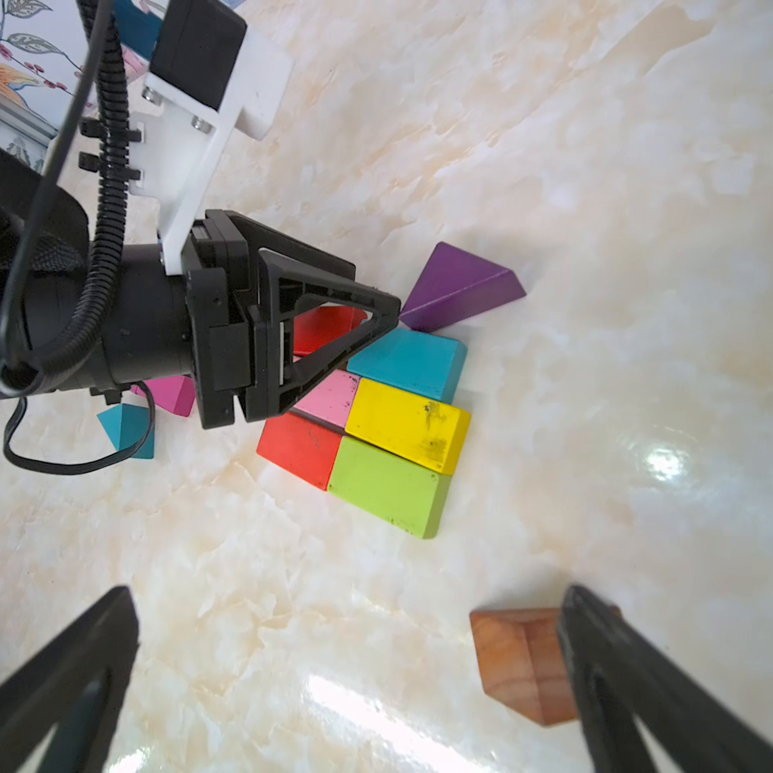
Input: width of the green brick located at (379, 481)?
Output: 30mm
